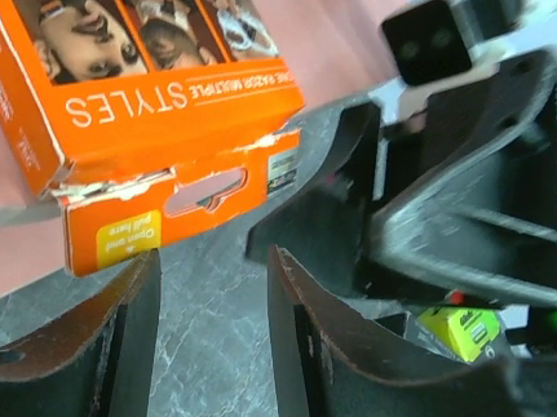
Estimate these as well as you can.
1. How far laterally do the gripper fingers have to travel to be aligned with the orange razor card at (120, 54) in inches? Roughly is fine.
Left: 1 inch
